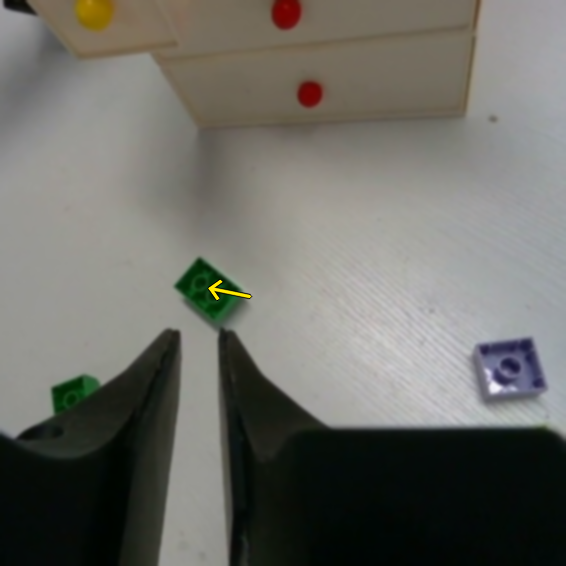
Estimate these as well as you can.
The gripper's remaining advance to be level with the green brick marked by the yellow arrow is 15.7 cm.
